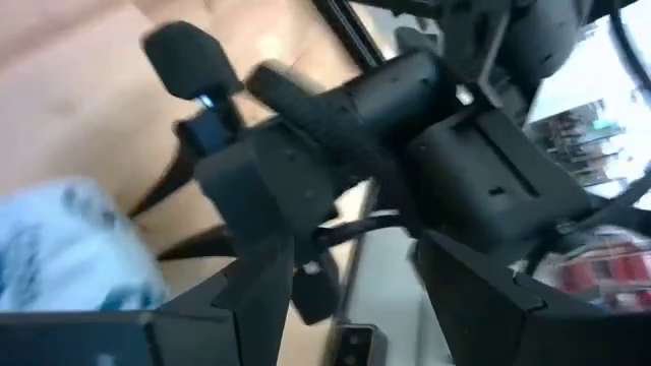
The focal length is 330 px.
Q: How far is the packet at (66, 244) from me, looking through this camera? (in mm) Tell me briefly.
A: It's 158 millimeters away.
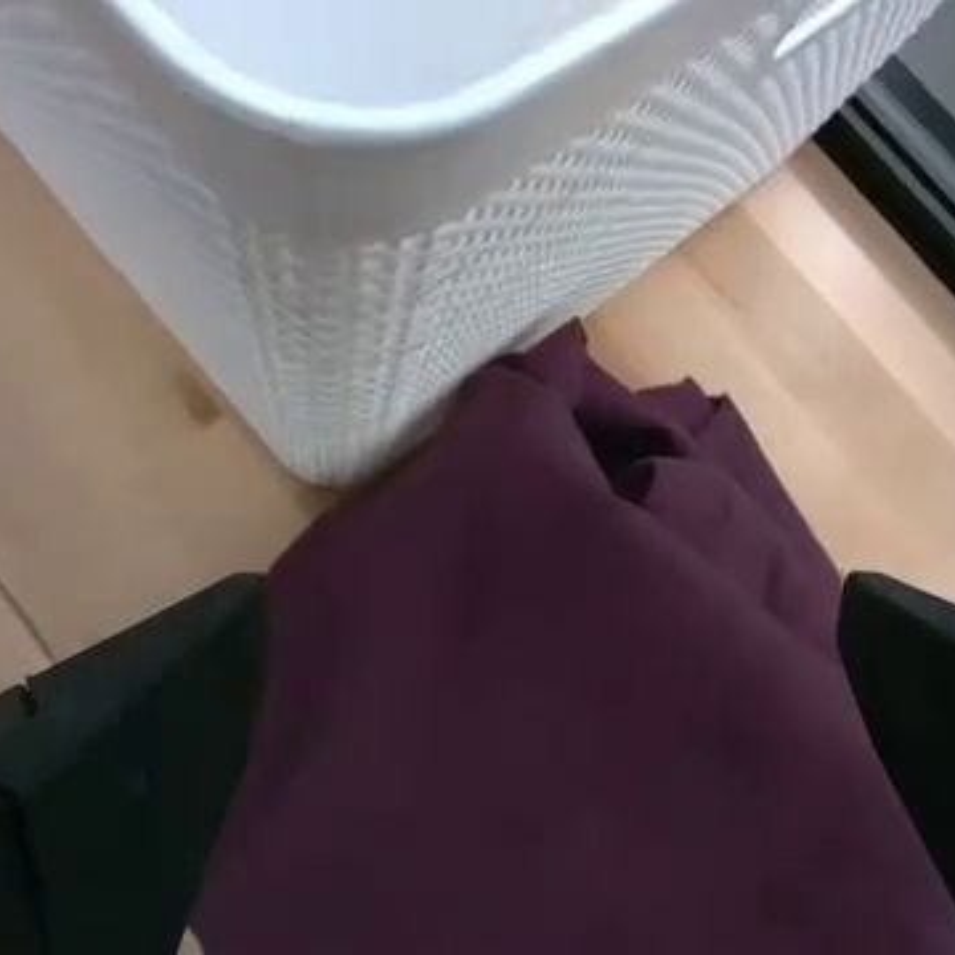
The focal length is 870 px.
Q: How far is the maroon cloth at (579, 661) from me, looking through this camera? (in mm) Tell me briefly.
A: It's 208 millimeters away.
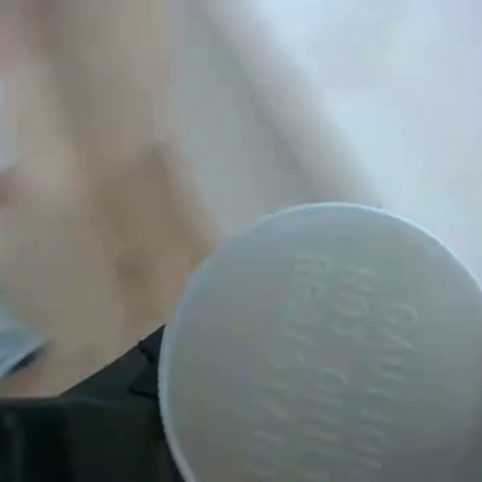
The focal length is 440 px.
Q: How far is the white round cap at (335, 351) from me, looking through this camera? (in mm) Tell me briefly.
A: It's 59 millimeters away.
